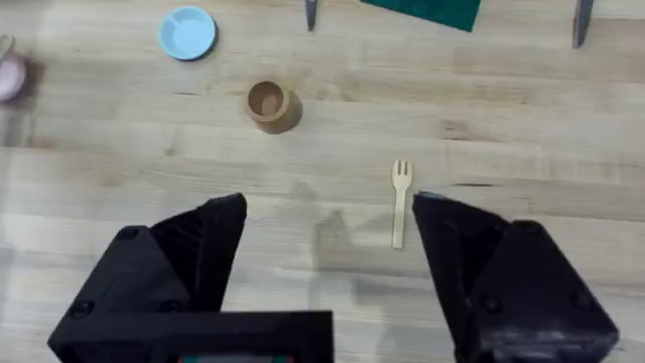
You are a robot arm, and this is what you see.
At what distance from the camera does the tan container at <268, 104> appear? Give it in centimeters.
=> That's 47.3cm.
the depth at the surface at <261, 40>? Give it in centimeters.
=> Somewhere near 51.8cm.
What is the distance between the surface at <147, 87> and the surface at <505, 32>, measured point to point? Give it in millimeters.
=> Around 500mm, point to point.
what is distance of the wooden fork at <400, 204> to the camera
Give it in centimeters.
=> I'd estimate 47.3cm.
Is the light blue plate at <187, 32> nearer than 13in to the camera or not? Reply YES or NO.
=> NO
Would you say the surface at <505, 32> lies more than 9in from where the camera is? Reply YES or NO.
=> YES
